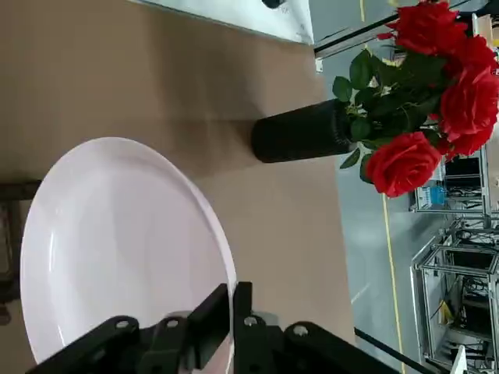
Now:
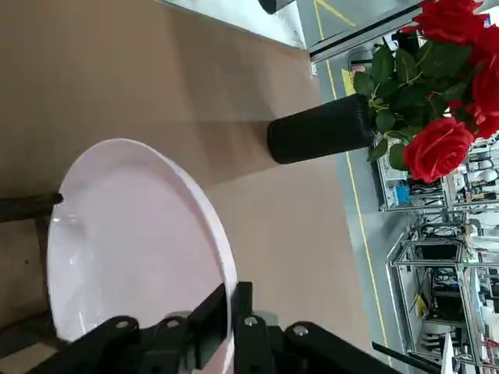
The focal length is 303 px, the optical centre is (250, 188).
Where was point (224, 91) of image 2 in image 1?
[204, 90]
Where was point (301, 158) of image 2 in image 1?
[281, 159]
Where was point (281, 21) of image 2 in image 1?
[285, 15]
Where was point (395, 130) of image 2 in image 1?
[370, 139]
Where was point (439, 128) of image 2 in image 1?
[403, 143]
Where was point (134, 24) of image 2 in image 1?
[108, 26]
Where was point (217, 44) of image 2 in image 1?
[201, 43]
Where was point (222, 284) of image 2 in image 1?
on the gripper
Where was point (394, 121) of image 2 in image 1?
[369, 130]
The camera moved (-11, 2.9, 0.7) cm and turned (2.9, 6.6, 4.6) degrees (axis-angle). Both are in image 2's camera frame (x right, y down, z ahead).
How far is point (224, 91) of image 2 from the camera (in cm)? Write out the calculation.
Same point in image 1: (204, 90)
Lens distortion: small
Corrected for the turn = (204, 90) rotated by (-2.9, -6.6, -4.6) degrees = (161, 110)
Parallax in x = 161 - 224 = -63 px
Pixels from centre = 161 - 250 = -89 px
Depth = (focal length × move right - pixels from centre × move ahead) / parallax = (303 × (-11) - (-89) × 0.7) / (-63) = (-3333 - (-62.3)) / (-63) = -3270.7 / (-63) = 51.9 cm
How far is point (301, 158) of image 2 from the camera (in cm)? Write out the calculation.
Same point in image 1: (281, 159)
Lens distortion: small
Corrected for the turn = (281, 159) rotated by (-2.9, -6.6, -4.6) degrees = (244, 174)
Parallax in x = 244 - 301 = -57 px
Pixels from centre = 244 - 250 = -6 px
Depth = (focal length × move right - pixels from centre × move ahead) / parallax = (303 × (-11) - (-6) × 0.7) / (-57) = (-3333 - (-4.2)) / (-57) = -3328.8 / (-57) = 58.4 cm
